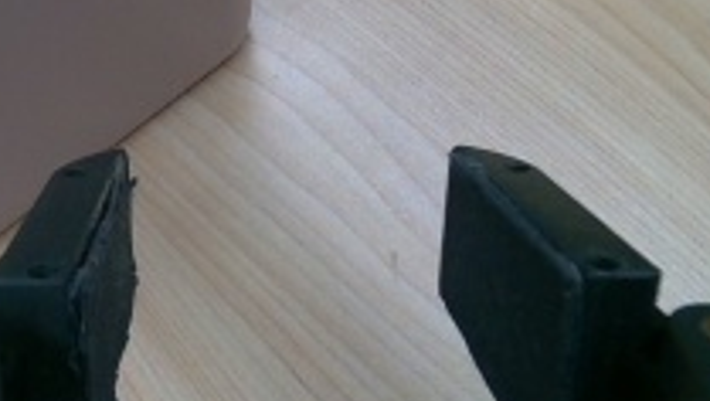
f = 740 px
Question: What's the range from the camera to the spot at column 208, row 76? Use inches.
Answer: 10.1 inches

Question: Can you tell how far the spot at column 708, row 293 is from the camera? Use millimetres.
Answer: 246 millimetres

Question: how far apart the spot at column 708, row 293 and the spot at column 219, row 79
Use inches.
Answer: 6.6 inches

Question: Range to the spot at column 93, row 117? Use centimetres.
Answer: 21.6 centimetres

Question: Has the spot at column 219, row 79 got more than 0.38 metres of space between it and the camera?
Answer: no

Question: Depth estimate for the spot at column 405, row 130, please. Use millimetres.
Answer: 256 millimetres

